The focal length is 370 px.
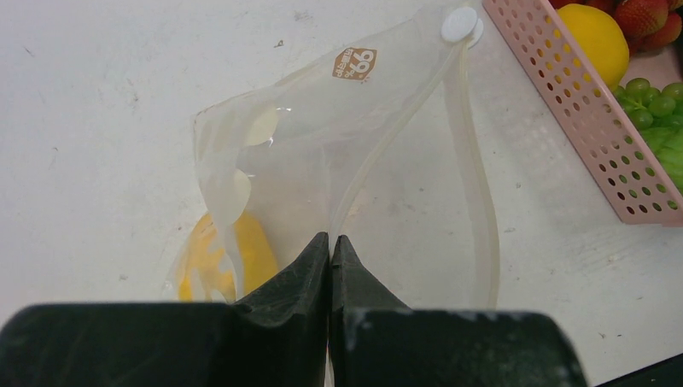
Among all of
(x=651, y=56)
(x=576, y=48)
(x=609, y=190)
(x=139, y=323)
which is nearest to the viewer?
(x=139, y=323)

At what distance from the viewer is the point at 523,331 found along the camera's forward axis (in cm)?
3.1

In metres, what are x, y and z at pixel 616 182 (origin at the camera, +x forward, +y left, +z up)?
(0.319, -0.243, 0.010)

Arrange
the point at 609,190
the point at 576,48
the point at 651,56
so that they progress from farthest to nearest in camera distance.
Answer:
the point at 651,56
the point at 609,190
the point at 576,48

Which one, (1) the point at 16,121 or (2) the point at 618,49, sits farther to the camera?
(1) the point at 16,121

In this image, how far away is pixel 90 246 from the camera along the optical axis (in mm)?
366

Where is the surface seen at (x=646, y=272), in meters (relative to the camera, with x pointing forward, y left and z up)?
(0.339, -0.287, -0.074)

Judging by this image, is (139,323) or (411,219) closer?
(139,323)

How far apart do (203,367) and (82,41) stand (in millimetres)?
490

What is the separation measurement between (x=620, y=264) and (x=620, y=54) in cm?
19.0

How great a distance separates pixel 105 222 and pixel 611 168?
18.80 inches

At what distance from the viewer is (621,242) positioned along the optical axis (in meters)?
0.34

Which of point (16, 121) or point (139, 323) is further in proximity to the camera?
point (16, 121)

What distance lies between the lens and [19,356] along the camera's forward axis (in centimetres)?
3.0

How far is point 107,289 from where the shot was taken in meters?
0.36

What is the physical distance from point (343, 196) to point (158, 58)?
0.25 metres

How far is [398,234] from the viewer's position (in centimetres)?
35.5

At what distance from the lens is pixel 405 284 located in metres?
0.35

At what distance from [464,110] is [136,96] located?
339mm

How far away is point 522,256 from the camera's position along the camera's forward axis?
0.35 metres

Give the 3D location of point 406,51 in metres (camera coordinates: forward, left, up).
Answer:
(0.381, -0.067, 0.146)

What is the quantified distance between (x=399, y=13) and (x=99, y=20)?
0.33 meters

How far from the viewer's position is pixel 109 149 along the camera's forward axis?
38.1cm
